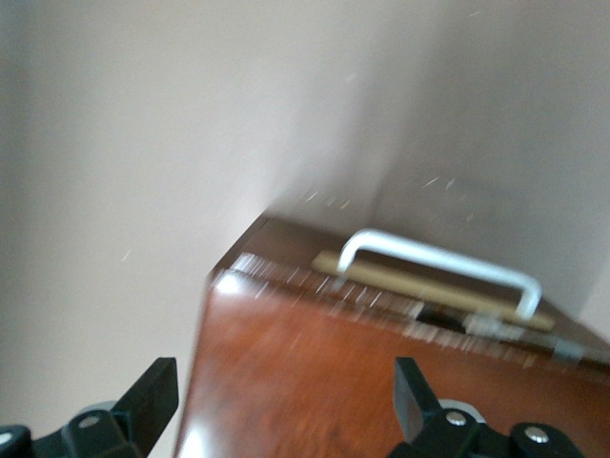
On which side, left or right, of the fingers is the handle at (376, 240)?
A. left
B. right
B.
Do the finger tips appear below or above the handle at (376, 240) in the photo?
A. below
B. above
A.
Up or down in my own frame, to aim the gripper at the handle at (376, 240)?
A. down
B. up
B.
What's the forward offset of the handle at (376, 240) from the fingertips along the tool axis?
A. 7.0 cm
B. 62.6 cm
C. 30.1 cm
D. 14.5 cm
D.
